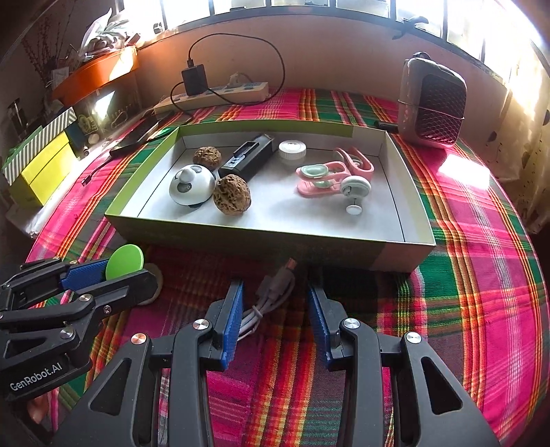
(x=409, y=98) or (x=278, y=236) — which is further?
(x=409, y=98)

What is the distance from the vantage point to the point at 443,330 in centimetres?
9.8

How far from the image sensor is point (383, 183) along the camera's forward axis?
183mm

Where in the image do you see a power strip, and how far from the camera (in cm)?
[210, 97], 34.7 cm

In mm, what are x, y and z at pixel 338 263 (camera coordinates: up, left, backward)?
(-21, -40, -128)

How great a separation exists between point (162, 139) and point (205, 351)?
331 millimetres

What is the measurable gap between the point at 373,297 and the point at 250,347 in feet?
0.267

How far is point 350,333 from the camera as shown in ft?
0.234

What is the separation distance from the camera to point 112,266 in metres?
0.106

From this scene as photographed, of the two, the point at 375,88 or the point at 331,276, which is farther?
the point at 375,88

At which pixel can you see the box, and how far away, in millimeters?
(261,240), 120 millimeters

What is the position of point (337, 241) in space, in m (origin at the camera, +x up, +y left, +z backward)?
(-0.006, -0.034, -0.110)

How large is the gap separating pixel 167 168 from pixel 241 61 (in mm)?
375

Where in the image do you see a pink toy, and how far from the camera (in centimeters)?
(329, 174), 16.4 centimeters

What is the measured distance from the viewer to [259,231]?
11.4cm

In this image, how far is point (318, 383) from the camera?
0.304 feet

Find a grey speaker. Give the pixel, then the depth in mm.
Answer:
(433, 103), 179 mm

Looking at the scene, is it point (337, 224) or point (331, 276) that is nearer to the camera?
point (331, 276)

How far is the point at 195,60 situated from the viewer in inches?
14.82

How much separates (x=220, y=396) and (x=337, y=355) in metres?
0.076

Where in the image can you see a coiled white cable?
(265, 302)

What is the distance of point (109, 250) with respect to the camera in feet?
0.509

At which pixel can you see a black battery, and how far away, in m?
(245, 156), 0.184 m
